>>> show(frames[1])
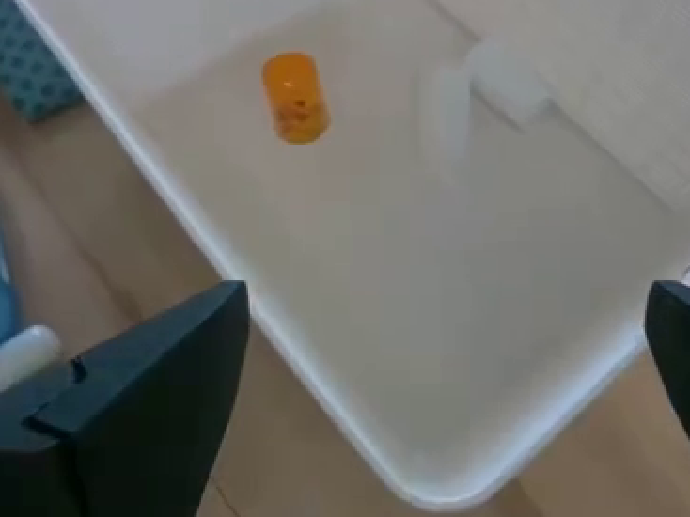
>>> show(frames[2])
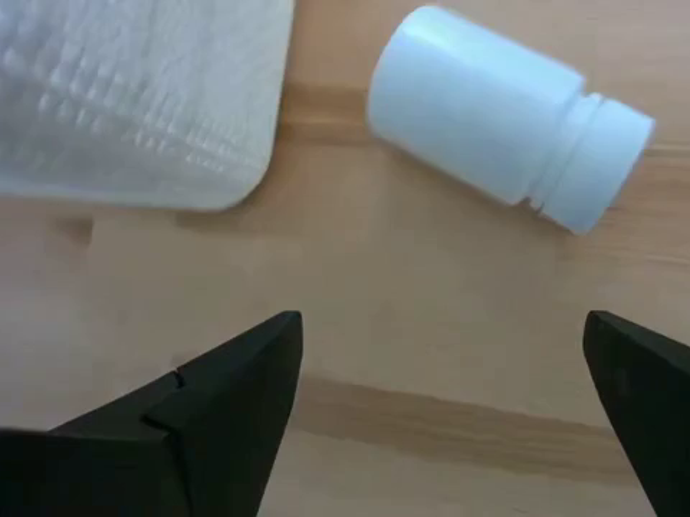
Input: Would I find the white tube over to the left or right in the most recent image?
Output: right
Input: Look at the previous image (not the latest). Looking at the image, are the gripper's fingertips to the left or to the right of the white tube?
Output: right
